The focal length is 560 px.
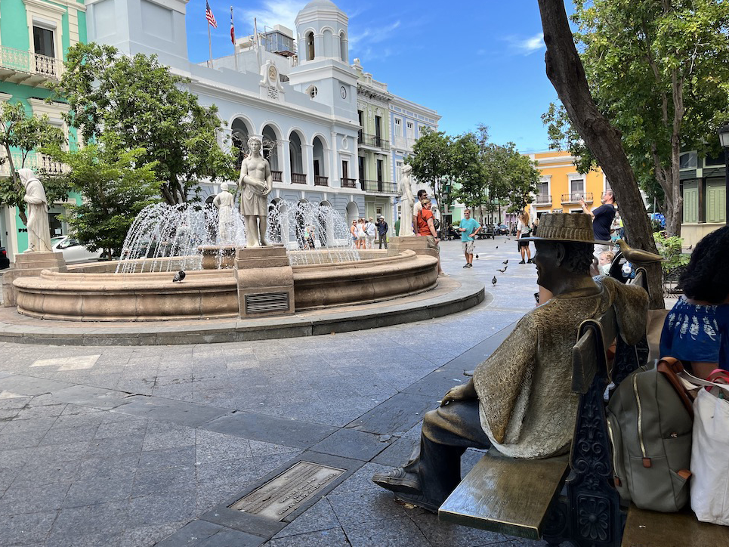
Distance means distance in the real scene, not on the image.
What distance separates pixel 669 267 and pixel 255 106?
2658 cm

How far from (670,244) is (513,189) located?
1670 inches

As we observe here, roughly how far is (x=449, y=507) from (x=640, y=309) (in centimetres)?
121

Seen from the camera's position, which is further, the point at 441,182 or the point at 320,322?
the point at 441,182

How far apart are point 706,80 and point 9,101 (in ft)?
80.8

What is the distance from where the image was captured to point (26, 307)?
9.26 m

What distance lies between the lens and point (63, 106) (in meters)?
24.6

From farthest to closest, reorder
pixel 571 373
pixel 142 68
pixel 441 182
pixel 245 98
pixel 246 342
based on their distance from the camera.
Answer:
pixel 441 182 > pixel 245 98 > pixel 142 68 > pixel 246 342 > pixel 571 373

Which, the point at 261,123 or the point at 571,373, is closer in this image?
the point at 571,373

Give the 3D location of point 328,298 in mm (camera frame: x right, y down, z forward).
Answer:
(-560, 390, 8638)

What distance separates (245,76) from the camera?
3145 cm

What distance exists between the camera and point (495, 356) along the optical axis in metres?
2.19

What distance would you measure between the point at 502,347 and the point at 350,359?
4.09m

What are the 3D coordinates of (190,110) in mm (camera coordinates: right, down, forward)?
(-6291, -5895, 20171)

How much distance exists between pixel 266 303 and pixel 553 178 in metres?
58.9

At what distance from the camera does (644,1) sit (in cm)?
1320

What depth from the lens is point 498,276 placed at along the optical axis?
14.5 metres

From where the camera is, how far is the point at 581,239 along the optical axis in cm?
208

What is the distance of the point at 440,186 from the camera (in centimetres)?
4537

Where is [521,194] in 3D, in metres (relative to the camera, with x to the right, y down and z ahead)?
(15.33, -7.71, 54.74)

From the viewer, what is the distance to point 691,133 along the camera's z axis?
16.8 metres

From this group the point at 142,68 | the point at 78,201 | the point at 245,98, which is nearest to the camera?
the point at 142,68

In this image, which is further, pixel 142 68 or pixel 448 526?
pixel 142 68
